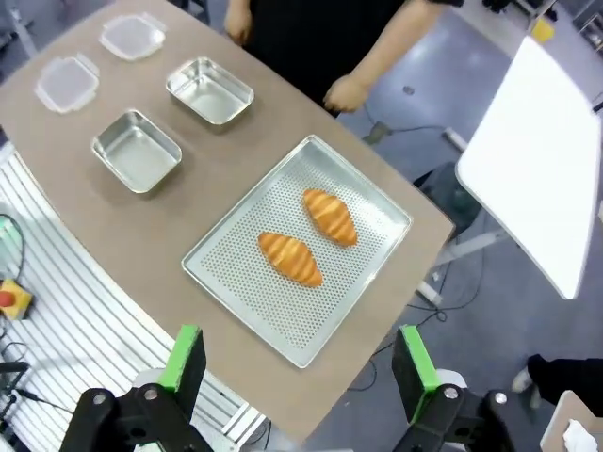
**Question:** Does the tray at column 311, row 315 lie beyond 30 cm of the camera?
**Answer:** Yes

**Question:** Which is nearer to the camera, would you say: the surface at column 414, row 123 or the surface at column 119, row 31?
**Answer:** The surface at column 119, row 31

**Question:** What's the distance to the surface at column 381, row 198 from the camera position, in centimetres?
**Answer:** 75.0 cm

